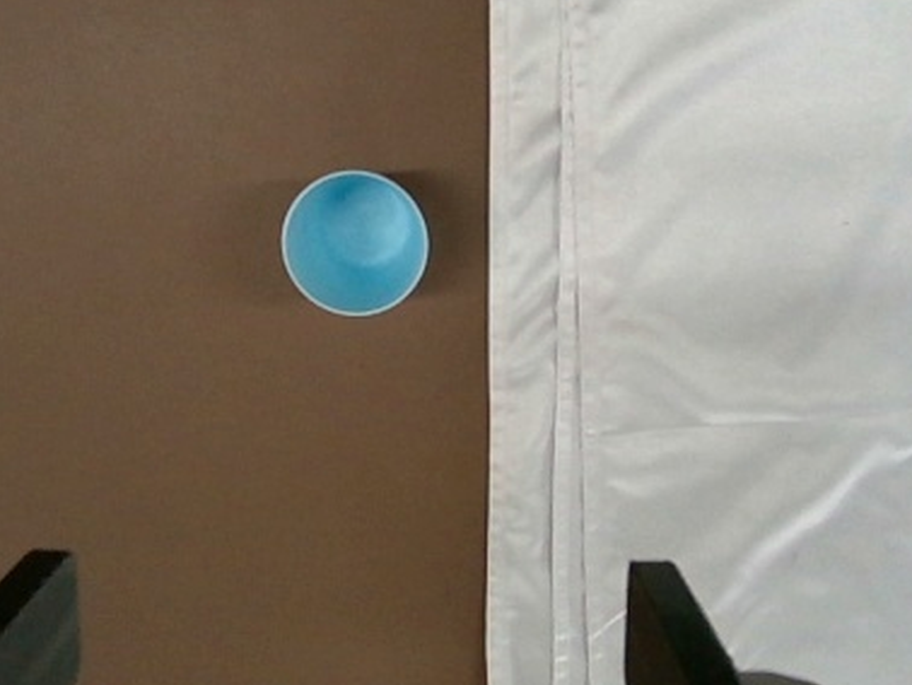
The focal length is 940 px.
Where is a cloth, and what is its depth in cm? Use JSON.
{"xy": [836, 75], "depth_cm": 54.5}
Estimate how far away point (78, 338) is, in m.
0.585
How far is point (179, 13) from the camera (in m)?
0.554
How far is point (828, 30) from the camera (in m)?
0.542
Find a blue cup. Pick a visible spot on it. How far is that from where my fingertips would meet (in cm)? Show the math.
Where the fingertips would meet: at (354, 602), depth ≈ 16.4 cm
Blue cup: at (353, 232), depth ≈ 56.3 cm
Ahead = object depth − fingertip depth = 56.3 − 16.4 = 39.9 cm
Right of the fingertips ≈ -2.5 cm
Down from the fingertips ≈ -7.2 cm
Total distance = √(ahead² + right² + down²) = √(39.9² + (-2.5)² + (-7.2)²) = 40.6 cm
